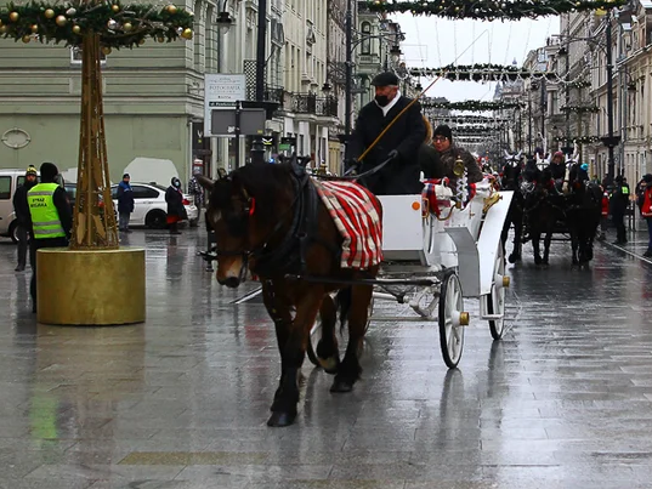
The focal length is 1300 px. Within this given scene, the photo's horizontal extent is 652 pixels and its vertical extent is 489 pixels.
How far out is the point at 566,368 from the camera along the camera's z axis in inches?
430

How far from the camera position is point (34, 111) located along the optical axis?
4093 cm

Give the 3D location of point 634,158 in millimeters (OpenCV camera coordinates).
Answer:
(16910, -4727, 70432)

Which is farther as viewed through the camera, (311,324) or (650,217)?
(650,217)

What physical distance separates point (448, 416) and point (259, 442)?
4.70 ft

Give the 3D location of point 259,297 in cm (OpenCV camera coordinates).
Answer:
(-89, 72, 1770)

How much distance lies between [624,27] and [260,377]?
66252 millimetres

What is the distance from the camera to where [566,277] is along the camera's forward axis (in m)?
21.6

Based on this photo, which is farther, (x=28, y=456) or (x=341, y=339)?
(x=341, y=339)

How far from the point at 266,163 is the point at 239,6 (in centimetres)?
4205

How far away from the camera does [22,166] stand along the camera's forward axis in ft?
133

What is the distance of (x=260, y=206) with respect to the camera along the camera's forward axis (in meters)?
8.42

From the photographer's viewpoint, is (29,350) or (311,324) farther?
(29,350)

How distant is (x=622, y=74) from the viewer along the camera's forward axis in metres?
73.0

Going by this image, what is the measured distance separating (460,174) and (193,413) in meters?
3.40

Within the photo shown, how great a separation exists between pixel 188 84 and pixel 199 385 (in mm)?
31416

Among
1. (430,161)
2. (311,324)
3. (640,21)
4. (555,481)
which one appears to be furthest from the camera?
(640,21)

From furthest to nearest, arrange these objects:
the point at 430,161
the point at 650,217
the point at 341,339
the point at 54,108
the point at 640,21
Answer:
the point at 640,21
the point at 54,108
the point at 650,217
the point at 341,339
the point at 430,161

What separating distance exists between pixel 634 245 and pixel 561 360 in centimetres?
2099

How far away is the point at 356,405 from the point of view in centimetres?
921

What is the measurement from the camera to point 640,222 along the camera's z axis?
4532 cm

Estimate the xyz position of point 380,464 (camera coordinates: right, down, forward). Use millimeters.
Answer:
(308, 1232, 7326)

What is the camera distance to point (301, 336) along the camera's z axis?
28.1ft
